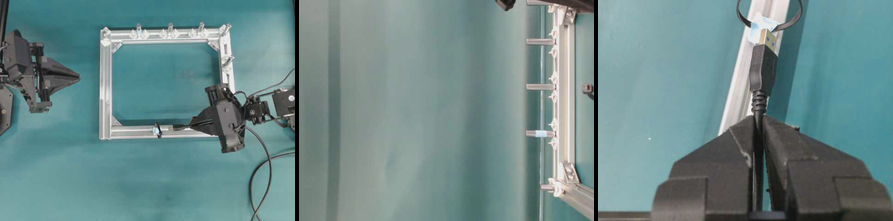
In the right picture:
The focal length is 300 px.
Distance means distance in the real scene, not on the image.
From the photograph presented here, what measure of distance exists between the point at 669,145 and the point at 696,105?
0.121 ft

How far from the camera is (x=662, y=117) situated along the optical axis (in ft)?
0.755

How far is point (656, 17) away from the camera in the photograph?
9.81 inches

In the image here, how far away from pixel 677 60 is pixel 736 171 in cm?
17.8

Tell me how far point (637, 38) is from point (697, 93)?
2.63 inches

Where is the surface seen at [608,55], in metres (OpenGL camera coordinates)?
(-0.106, 0.047, -0.236)

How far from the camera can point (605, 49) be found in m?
0.237

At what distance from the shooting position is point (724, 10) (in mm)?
259

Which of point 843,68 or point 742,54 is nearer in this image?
point 742,54

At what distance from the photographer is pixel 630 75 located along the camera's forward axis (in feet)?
0.769

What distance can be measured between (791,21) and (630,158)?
152 millimetres

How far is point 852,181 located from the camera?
80 millimetres

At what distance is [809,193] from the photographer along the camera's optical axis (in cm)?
8.0

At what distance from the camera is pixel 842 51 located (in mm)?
265

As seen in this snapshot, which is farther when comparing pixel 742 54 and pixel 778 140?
pixel 742 54

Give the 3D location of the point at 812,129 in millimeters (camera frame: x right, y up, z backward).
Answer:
(56, -12, -244)

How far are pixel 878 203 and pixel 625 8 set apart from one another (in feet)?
0.794

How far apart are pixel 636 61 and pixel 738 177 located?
0.187 metres

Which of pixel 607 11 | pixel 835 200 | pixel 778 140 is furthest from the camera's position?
pixel 607 11

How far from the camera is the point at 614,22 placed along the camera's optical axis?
9.56 inches

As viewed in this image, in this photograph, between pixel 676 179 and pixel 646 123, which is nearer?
pixel 676 179

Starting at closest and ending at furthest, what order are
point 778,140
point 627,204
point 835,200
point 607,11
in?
point 835,200
point 778,140
point 627,204
point 607,11

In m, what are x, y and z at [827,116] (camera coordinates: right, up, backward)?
(0.070, -0.002, -0.249)
